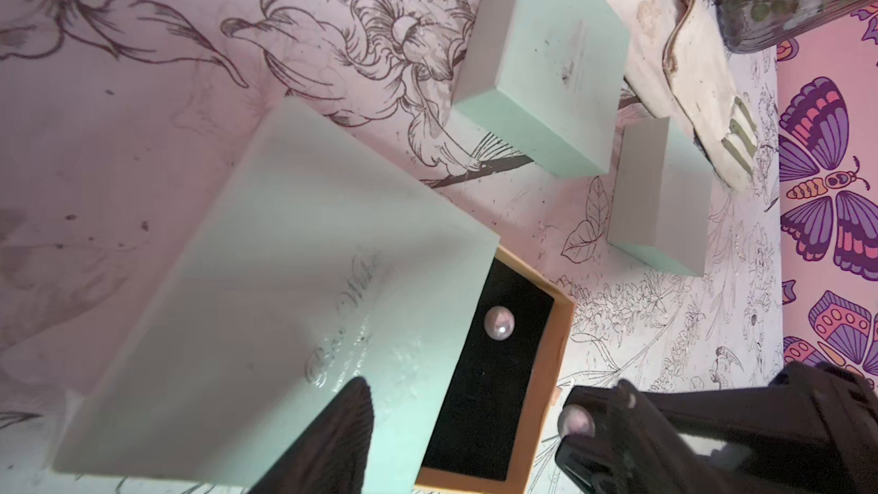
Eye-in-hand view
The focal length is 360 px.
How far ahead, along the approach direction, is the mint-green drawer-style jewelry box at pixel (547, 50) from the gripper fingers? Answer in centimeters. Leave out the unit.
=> 12.5
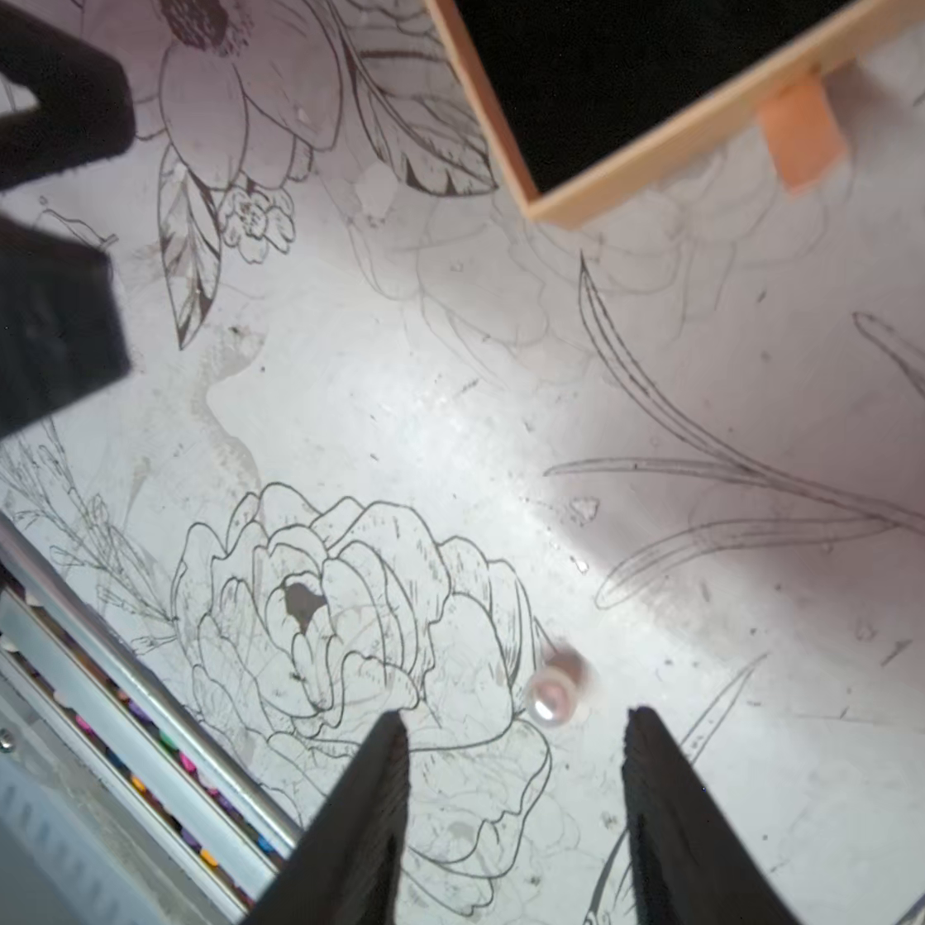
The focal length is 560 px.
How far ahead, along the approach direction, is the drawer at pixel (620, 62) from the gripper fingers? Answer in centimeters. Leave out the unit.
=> 4.9
